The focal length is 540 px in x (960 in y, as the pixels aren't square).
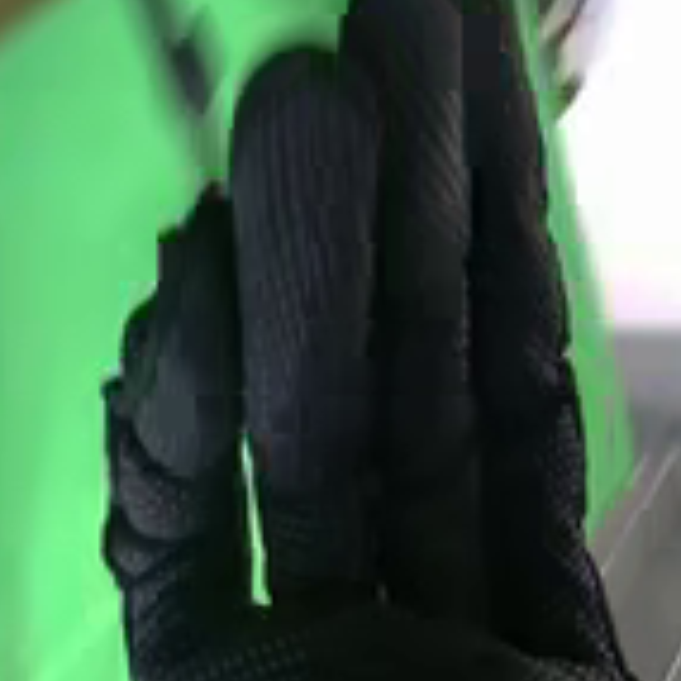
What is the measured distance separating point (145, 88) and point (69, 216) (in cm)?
20.5

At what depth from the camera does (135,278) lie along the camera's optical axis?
3.709 ft

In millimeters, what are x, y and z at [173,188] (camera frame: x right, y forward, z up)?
(-343, 1149, 179)

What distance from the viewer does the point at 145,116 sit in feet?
3.703

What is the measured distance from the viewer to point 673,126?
2625 millimetres

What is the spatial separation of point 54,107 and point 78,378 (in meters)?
0.300

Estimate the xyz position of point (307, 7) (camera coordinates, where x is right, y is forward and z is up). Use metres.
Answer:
(-0.074, 1.217, 0.425)

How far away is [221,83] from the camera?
1161 millimetres

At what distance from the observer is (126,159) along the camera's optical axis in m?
1.122

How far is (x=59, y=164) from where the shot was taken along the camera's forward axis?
1089 millimetres

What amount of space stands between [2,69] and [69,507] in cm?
48.6

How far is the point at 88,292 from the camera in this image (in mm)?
1107

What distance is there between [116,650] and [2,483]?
280 millimetres

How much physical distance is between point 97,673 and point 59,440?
27.2 centimetres

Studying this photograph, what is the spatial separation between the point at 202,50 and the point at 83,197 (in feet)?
2.662

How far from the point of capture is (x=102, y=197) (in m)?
1.110

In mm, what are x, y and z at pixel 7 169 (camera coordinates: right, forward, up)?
(-627, 1069, 183)

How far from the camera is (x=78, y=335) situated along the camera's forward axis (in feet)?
3.622
